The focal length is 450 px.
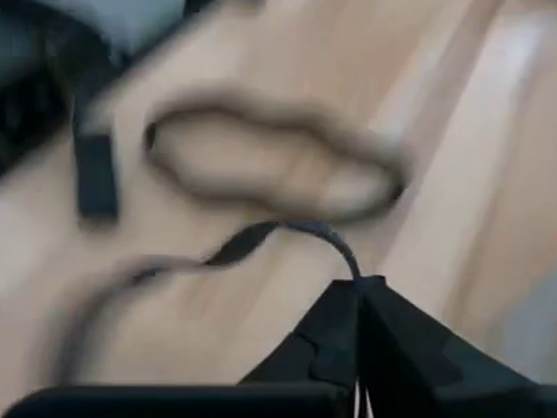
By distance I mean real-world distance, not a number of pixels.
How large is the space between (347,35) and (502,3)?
0.158 m

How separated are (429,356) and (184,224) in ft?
0.552

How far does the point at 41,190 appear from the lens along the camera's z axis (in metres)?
0.218

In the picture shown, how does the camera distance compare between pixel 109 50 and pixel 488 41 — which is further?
pixel 488 41

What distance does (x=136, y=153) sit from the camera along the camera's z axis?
23.6 centimetres

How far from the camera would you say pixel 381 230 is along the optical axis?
228mm

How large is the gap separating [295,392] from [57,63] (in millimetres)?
230

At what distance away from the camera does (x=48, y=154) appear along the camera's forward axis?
0.229 m

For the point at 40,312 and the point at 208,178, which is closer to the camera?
the point at 40,312

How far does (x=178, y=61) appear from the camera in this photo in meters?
0.276

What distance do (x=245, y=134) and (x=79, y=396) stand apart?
22.3cm

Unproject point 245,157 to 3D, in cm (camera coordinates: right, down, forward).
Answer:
(-1.7, -2.8, 24.3)

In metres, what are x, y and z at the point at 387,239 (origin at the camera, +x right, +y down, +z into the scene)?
(0.056, 0.016, 0.225)

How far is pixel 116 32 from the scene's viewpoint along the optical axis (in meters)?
0.281

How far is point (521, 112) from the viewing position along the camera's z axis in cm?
29.3

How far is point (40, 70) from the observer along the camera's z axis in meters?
0.211

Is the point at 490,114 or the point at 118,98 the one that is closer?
the point at 118,98

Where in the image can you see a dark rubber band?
[230, 249]
